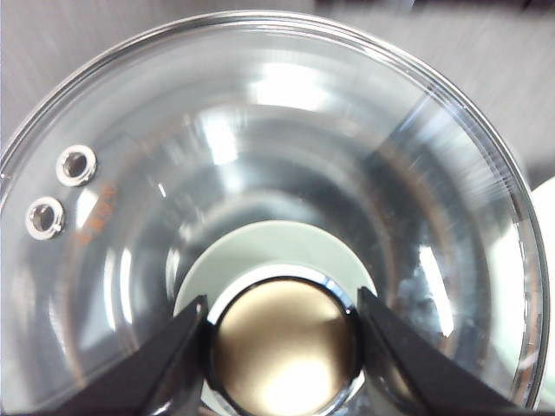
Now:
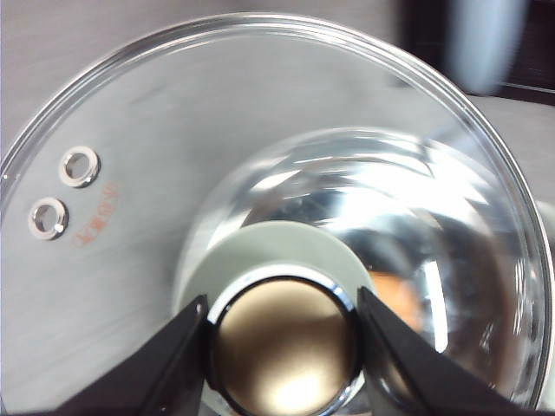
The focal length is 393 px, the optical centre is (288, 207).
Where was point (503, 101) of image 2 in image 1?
[445, 22]
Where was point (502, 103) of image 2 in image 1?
[444, 25]
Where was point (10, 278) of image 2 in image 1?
out of view
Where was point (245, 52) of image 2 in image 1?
out of view
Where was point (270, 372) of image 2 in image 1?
moved
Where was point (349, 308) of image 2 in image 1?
moved
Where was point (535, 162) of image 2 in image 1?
[488, 91]
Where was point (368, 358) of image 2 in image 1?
on the gripper
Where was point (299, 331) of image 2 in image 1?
moved
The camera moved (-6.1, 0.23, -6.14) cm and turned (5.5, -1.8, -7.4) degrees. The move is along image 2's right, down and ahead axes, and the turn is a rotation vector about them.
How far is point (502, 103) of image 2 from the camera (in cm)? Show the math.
In image 1: (444, 25)
Lens distortion: small
Corrected for the turn = (444, 25) rotated by (-5.5, 1.8, 7.4) degrees = (472, 88)
Shift in x = 472 - 502 = -30 px
Pixels from centre = 472 - 288 = 184 px
Depth = (focal length * move right - pixels from centre * move ahead) / shift = (393 * (-6.1) - 184 * (-6.14)) / (-30) = (-2397.3 - (-1129.76)) / (-30) = -1267.54 / (-30) = 42.3 cm
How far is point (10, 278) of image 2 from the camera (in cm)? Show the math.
In image 1: out of view, so can't triangulate
Depth by eye ≈ 36.9 cm
